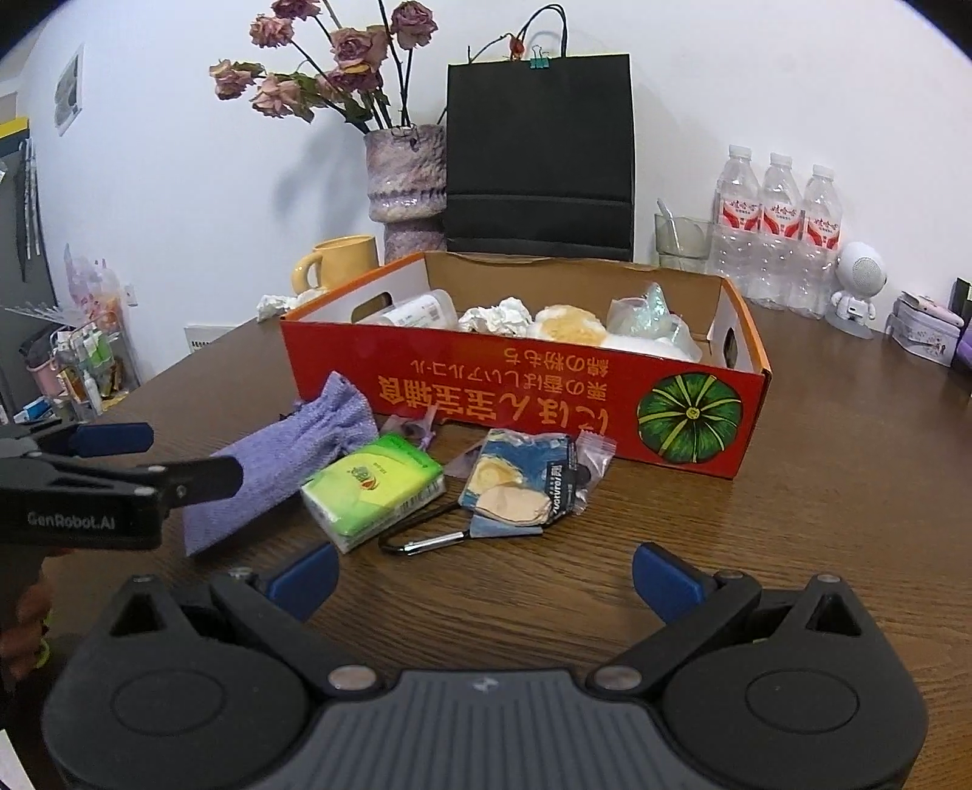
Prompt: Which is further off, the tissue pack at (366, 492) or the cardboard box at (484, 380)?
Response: The cardboard box

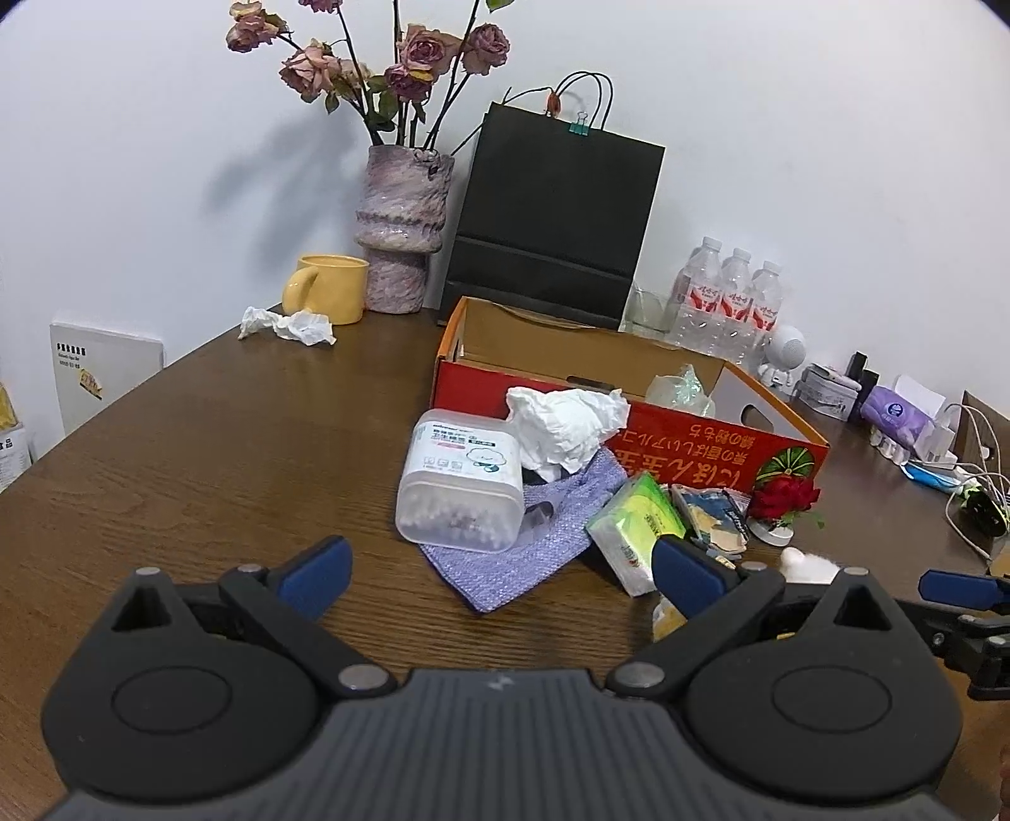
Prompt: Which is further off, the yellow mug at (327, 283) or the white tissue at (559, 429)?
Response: The yellow mug

